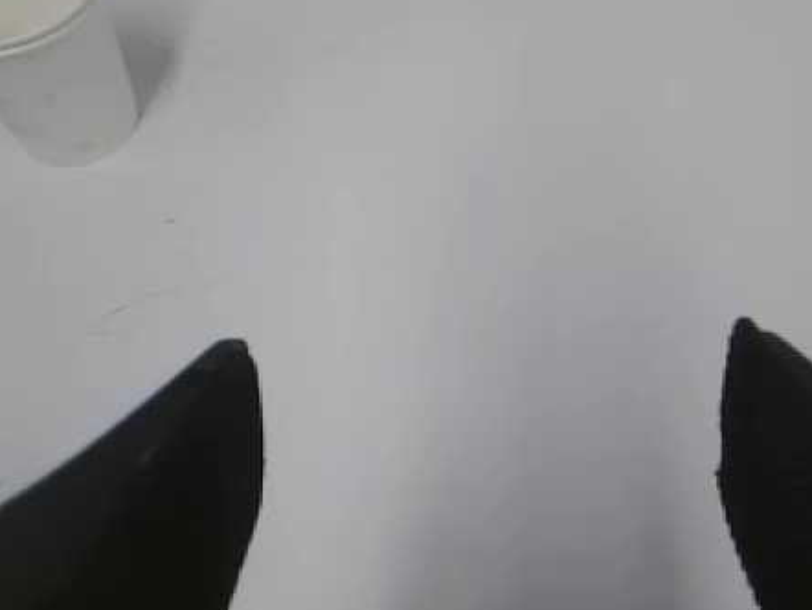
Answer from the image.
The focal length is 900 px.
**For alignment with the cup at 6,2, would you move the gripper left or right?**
left

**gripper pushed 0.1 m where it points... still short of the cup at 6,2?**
yes

